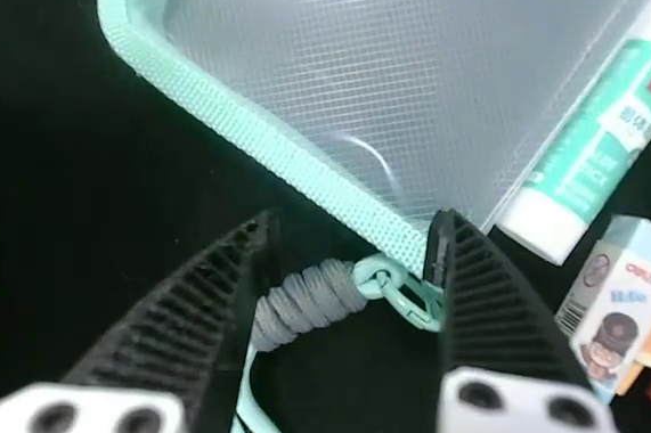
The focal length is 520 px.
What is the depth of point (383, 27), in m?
0.15
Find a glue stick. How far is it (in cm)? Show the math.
Position in the image: (643, 80)
Edge pixels: (587, 96), (649, 139)
Apparent size = √((649 − 587)² + (139 − 96)²) = 75 px
Physical size ≈ 1.9 cm
Distance from the camera = focal length × physical size / apparent size = 520 × 1.9 / 75 = 13.2 cm
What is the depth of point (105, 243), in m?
0.15
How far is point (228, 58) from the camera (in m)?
0.15
